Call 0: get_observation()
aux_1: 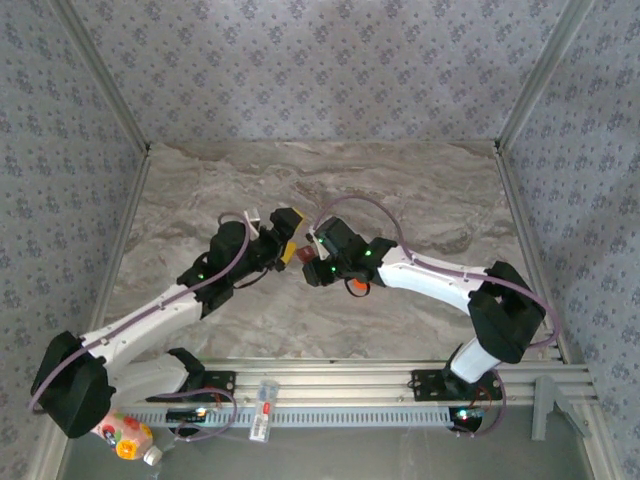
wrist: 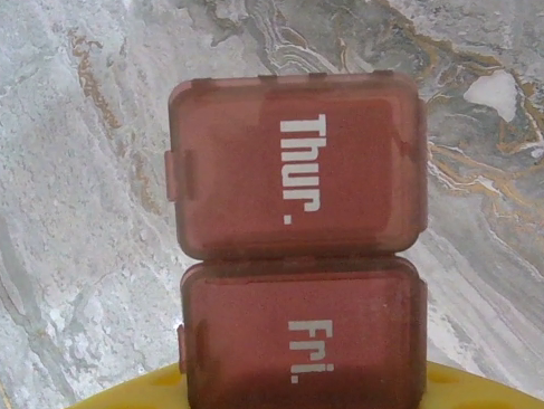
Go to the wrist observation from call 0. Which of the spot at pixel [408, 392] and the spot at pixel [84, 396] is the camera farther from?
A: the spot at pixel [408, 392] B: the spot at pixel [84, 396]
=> B
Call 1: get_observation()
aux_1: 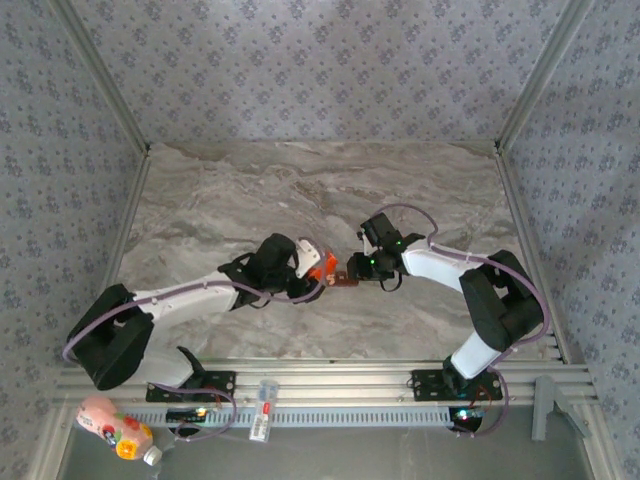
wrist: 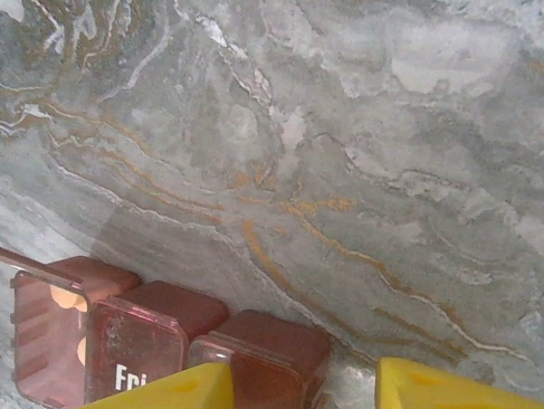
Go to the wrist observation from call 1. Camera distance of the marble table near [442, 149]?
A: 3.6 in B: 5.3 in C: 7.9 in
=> A
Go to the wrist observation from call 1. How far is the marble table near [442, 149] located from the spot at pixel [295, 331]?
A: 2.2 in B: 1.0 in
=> A
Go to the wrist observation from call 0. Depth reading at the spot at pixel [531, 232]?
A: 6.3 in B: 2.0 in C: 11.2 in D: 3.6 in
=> A
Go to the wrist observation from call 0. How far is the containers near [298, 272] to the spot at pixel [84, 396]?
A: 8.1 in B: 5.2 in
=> A
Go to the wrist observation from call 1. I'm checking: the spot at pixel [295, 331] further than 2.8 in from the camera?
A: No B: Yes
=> B
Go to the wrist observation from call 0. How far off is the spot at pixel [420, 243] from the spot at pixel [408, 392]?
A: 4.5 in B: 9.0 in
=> A
